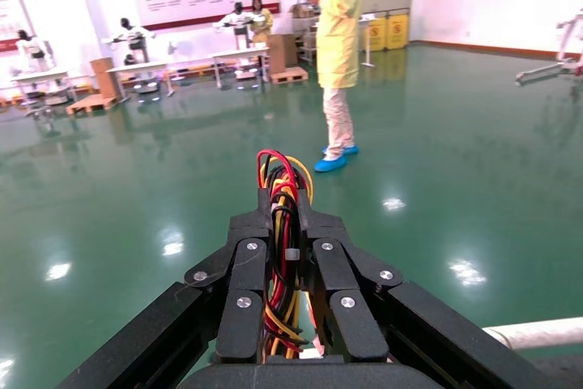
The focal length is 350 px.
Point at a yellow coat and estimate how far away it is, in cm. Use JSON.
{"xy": [338, 38], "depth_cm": 267.6}
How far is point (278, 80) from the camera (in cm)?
685.6
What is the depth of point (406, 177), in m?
2.746
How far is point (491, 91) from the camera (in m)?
4.646
